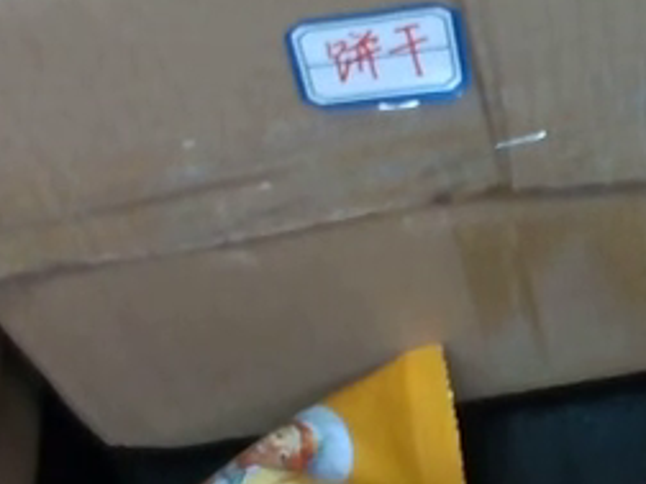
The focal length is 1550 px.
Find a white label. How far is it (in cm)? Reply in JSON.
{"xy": [380, 60], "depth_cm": 34.9}
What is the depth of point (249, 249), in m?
0.406
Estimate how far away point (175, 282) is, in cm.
41.5
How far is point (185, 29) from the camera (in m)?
0.338
